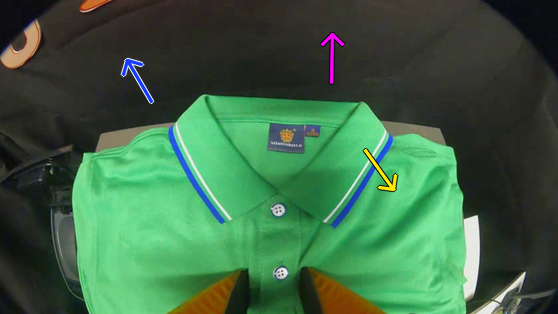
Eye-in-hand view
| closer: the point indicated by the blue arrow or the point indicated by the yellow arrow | the point indicated by the yellow arrow |
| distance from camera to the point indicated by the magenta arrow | 32 centimeters |
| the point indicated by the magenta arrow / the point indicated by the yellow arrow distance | 33 centimeters |
